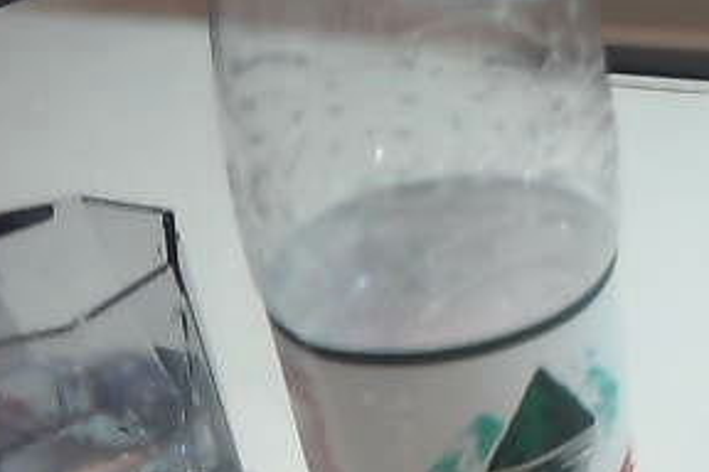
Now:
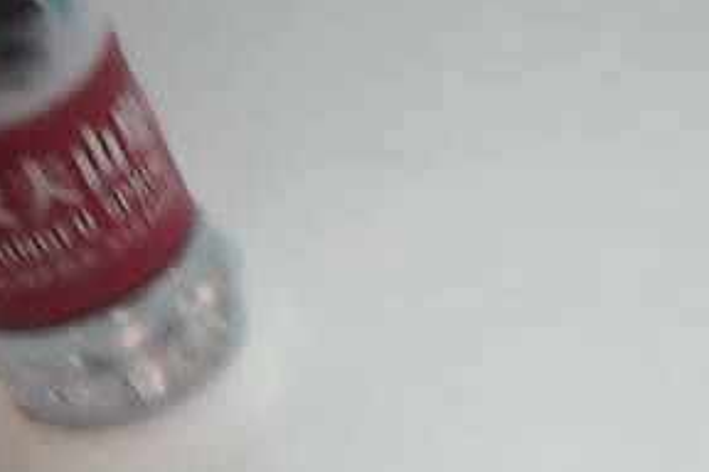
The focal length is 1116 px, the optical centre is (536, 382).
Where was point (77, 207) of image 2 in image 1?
out of view
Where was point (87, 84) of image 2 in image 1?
out of view
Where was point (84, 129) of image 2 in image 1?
out of view
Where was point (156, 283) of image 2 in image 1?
out of view
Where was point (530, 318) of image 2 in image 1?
out of view
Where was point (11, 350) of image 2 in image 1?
out of view
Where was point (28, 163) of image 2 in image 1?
out of view
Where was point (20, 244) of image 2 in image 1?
out of view
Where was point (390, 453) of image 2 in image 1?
out of view
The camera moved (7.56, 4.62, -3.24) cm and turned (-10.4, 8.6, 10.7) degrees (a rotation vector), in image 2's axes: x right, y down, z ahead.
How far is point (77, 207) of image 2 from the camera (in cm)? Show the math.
Same point in image 1: out of view, so can't triangulate
Depth by eye ≈ 23.8 cm
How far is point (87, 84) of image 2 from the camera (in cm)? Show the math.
Same point in image 1: out of view, so can't triangulate
Depth by eye ≈ 23.1 cm
